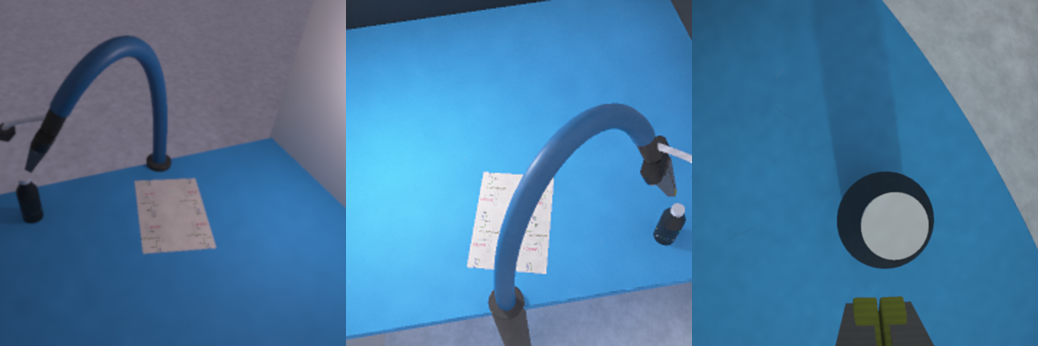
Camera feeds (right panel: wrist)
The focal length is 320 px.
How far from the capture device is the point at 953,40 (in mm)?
995

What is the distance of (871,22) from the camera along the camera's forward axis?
31.0 centimetres

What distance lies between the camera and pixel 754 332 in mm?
278

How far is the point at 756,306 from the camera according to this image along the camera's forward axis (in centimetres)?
28.0

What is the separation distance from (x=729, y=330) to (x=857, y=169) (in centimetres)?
21.1

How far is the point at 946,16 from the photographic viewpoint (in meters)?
1.004

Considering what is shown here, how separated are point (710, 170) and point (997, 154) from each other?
0.886m

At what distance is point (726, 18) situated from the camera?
0.309 m

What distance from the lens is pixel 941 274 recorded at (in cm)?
28.7

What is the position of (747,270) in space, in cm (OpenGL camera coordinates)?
(-11.3, -9.5, -28.4)

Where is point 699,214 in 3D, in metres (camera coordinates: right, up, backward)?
(-0.166, -0.042, -0.288)

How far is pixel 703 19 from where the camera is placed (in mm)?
309

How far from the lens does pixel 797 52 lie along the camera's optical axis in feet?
1.002

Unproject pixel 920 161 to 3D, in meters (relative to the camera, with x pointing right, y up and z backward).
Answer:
(0.053, 0.011, -0.297)
